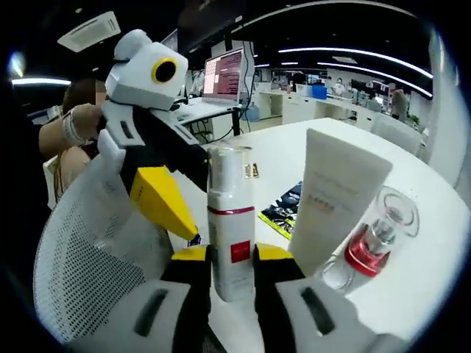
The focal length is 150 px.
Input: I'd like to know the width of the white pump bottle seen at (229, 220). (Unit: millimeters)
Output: 30 millimeters.
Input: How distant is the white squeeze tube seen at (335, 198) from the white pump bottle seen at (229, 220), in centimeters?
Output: 6.9 centimeters.
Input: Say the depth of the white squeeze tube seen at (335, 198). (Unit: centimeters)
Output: 8.4 centimeters.
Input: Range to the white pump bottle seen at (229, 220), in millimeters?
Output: 91 millimeters.
